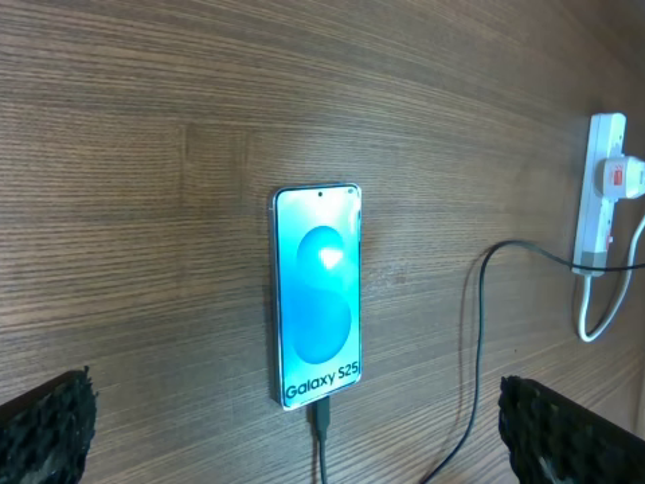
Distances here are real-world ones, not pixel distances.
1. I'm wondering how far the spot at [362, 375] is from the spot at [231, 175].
Roughly 187 millimeters in a straight line.
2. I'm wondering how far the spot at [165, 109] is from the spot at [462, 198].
It's about 272 millimeters.
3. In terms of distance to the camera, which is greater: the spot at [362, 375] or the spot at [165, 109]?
It would be the spot at [362, 375].
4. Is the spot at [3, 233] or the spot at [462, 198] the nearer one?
That's the spot at [3, 233].
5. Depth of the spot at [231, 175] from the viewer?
Estimated at 247 millimeters.
